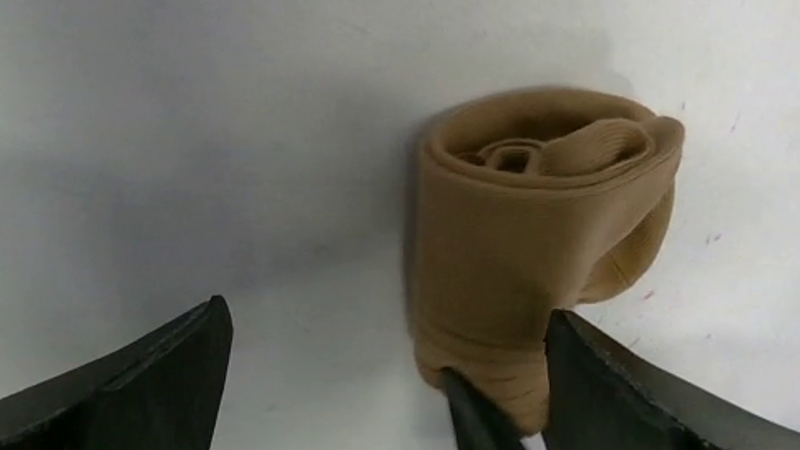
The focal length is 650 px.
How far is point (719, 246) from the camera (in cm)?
28.7
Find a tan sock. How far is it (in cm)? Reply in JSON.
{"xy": [546, 185], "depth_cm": 15.2}
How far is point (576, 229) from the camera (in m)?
0.157
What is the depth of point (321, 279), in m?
0.184
